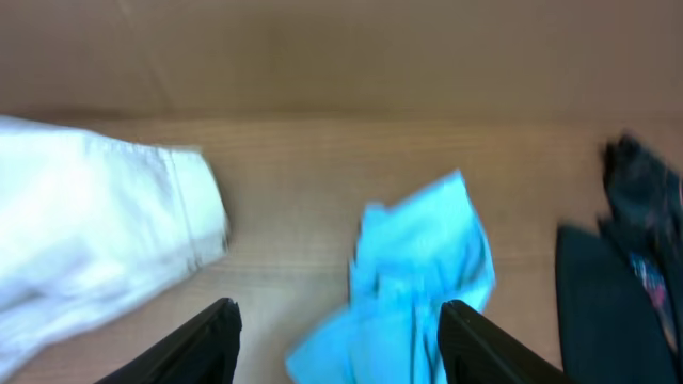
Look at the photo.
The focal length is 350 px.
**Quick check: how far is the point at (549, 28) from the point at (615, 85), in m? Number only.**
0.146

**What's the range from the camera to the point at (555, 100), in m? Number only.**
0.375

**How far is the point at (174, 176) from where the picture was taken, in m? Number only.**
0.259

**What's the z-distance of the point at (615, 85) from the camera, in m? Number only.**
0.362

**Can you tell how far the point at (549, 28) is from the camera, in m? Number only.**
0.282

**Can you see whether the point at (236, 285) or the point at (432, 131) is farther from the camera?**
point at (432, 131)

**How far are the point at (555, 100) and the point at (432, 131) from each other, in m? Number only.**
0.139

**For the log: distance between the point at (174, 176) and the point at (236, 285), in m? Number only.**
0.103

